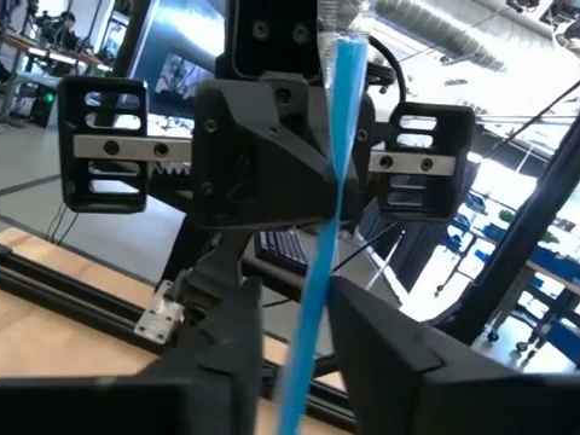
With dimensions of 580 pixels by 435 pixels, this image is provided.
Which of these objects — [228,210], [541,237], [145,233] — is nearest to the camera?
[228,210]

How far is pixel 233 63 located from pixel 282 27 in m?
0.027

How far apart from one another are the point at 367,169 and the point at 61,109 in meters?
0.133

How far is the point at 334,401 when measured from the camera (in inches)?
25.58

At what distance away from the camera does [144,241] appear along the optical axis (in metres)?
2.902

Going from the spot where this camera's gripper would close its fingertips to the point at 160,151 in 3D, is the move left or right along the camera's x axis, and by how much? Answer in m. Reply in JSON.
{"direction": "left", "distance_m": 0.056}

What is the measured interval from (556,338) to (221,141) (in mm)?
4663

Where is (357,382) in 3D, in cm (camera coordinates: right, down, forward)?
(1.4, 3.5, 8.4)

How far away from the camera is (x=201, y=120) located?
0.146 meters

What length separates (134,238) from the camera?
9.344ft

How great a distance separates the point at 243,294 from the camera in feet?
0.306

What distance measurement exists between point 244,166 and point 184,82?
109.9 centimetres

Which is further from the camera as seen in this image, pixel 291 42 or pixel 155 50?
pixel 155 50

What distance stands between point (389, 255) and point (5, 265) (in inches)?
181.31

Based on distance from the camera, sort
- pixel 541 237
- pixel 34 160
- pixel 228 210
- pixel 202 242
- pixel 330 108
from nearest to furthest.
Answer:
1. pixel 330 108
2. pixel 228 210
3. pixel 541 237
4. pixel 202 242
5. pixel 34 160

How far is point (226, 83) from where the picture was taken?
0.147 meters

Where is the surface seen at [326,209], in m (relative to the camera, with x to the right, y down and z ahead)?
(0.009, -0.002, 0.105)

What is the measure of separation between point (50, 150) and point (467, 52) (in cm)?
432.3

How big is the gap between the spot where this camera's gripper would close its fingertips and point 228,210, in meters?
0.052

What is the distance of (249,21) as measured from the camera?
6.89 inches

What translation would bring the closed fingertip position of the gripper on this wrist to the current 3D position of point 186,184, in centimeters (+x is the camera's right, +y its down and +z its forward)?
(-4.7, -3.5, 6.2)

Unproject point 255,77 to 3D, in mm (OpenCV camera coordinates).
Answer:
(-17, -66, 186)

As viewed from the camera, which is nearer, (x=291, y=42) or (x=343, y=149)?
(x=343, y=149)

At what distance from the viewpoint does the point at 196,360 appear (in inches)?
2.41

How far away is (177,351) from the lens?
0.065 metres

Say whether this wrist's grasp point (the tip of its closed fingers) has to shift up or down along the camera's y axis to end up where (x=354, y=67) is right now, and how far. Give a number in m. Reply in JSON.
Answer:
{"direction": "up", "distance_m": 0.057}

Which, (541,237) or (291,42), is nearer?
(291,42)
